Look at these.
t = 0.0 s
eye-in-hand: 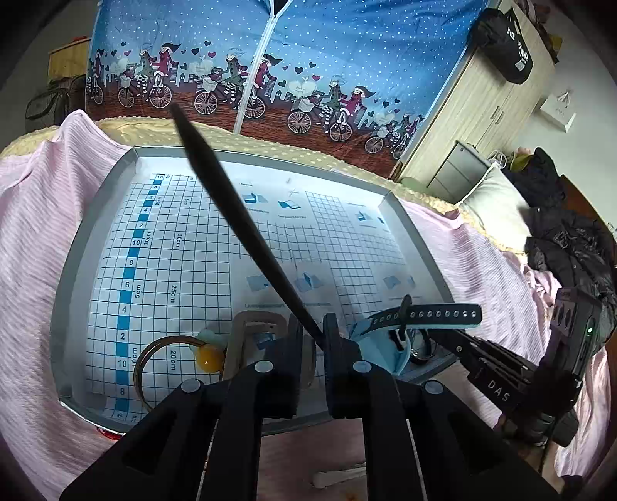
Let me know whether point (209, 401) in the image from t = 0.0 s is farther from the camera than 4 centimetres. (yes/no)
yes
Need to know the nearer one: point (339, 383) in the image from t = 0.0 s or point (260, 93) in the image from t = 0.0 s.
point (339, 383) in the image from t = 0.0 s
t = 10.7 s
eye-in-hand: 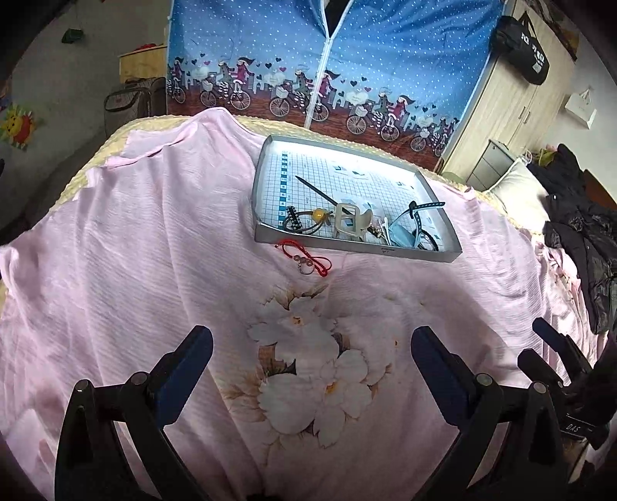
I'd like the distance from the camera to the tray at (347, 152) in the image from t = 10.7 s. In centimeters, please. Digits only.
44.9
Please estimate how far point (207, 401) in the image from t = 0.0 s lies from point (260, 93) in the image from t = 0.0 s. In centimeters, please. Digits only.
89.0
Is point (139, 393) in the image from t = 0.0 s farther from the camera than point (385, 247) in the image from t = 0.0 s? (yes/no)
no
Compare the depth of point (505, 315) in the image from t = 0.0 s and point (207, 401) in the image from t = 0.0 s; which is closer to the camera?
point (207, 401) in the image from t = 0.0 s
